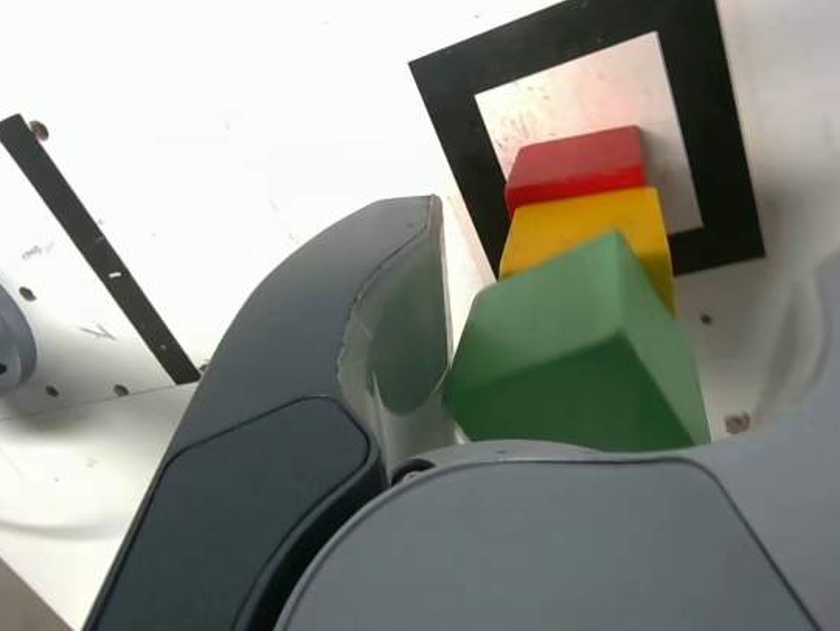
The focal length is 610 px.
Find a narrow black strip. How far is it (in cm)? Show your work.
Pixel: (14, 134)
Opposite edges: (4, 120), (189, 381)
Size in pixels = sqrt((189 - 4)**2 + (381 - 120)**2) = 320 px
Actual size ~ 14.9 cm
Distance from the camera = focal length * actual size / size in pixels = 610 * 14.9 / 320 = 28.4 cm
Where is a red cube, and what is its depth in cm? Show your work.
Pixel: (590, 163)
Opposite edges: (506, 185), (641, 151)
Size in pixels = sqrt((641 - 506)**2 + (185 - 151)**2) = 139 px
Actual size ~ 4.1 cm
Distance from the camera = focal length * actual size / size in pixels = 610 * 4.1 / 139 = 18.0 cm
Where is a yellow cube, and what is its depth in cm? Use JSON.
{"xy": [550, 227], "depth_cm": 16.5}
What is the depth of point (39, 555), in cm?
45.8
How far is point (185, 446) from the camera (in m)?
0.071
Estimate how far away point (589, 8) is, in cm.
18.9
